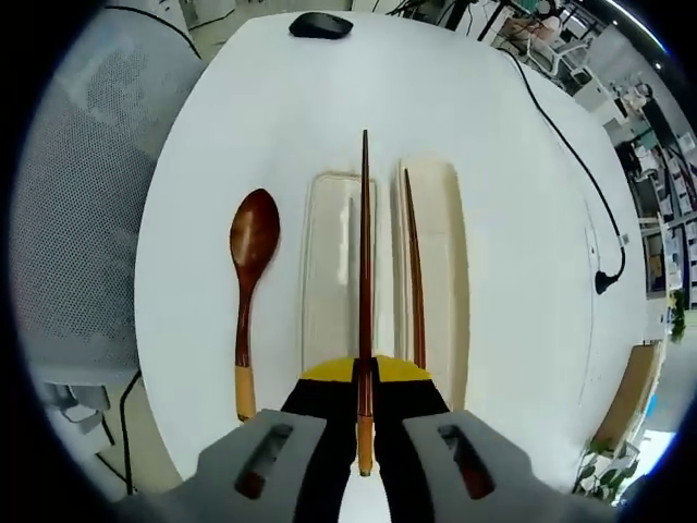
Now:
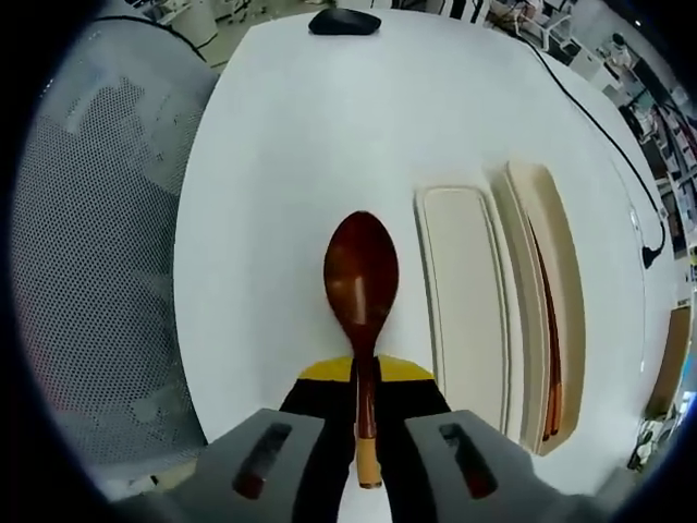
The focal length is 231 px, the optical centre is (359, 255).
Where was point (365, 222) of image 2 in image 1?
[261, 197]
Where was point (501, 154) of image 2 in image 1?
[417, 154]
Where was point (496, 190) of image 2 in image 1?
[391, 181]
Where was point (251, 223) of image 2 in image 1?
[194, 190]
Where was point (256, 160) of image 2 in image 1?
[209, 143]
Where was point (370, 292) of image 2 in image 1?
[251, 248]
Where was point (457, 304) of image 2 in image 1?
[325, 275]
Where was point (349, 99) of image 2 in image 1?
[292, 98]
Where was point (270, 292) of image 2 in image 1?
[194, 241]
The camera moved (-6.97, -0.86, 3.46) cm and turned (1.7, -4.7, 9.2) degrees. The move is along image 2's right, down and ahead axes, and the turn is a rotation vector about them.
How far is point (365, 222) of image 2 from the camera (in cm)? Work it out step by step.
Same point in image 1: (261, 197)
Lens distortion: too large to triangulate
Estimated depth: about 13.1 cm
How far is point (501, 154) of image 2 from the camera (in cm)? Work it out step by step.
Same point in image 1: (417, 154)
Lens distortion: too large to triangulate
Estimated depth: about 16.2 cm
